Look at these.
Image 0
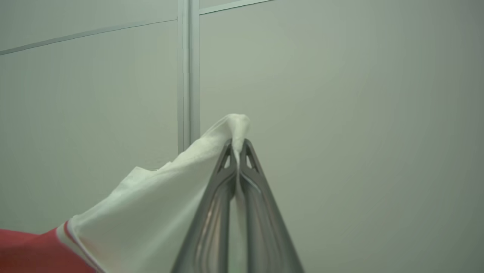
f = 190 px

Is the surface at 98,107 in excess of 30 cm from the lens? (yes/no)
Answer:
Yes.
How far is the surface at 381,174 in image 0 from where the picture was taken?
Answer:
Around 46.7 cm.
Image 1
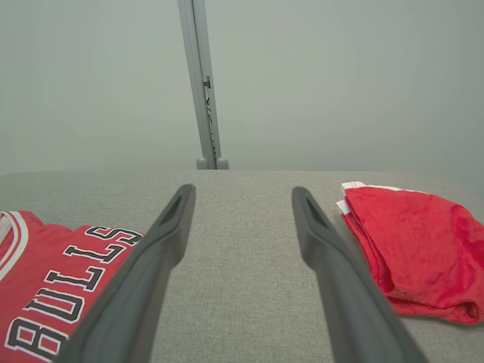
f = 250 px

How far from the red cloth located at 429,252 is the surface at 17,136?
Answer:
Around 124.5 cm.
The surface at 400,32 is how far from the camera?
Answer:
Around 55.9 cm.
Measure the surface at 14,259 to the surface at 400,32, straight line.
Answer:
Around 82.9 cm.
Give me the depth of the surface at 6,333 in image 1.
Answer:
Around 21.3 cm.
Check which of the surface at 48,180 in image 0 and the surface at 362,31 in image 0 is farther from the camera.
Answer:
The surface at 48,180 in image 0.
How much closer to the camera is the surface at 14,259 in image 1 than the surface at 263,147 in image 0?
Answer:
24.6 cm.
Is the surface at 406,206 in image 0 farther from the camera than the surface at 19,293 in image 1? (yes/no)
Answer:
Yes.
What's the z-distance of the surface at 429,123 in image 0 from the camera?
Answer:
Around 45.6 cm.
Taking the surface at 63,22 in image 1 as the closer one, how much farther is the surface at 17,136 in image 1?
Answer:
Around 24.0 cm.
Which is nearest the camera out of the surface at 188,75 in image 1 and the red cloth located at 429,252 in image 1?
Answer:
The red cloth located at 429,252 in image 1.
